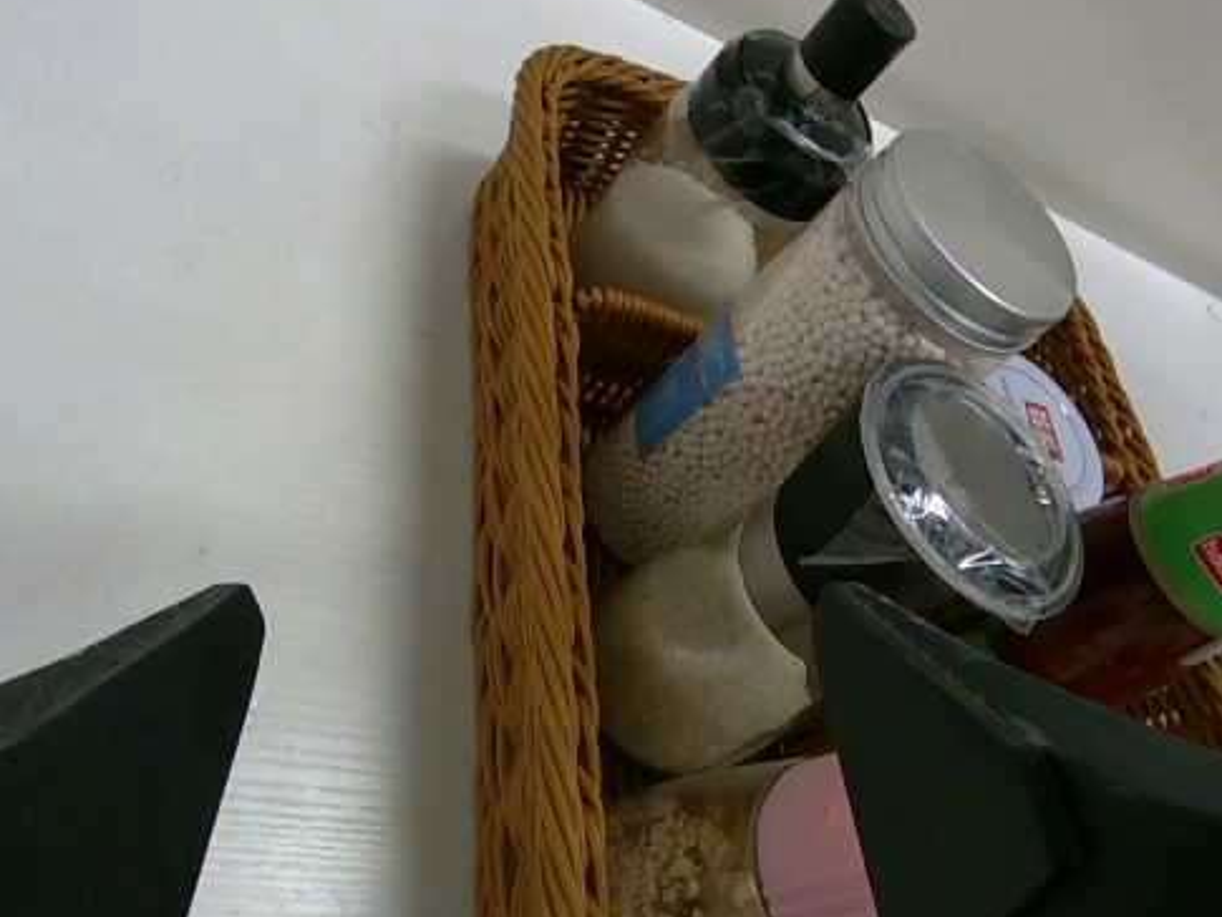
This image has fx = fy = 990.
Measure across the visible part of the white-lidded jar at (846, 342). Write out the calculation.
Actual span ≈ 15.3 cm
Edge pixels: (612, 548), (1024, 188)
Span in pixels = √((1024 − 612)² + (548 − 188)²) = 547 px
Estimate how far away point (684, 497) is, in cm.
28.8
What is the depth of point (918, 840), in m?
0.11
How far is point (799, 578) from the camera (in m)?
0.22
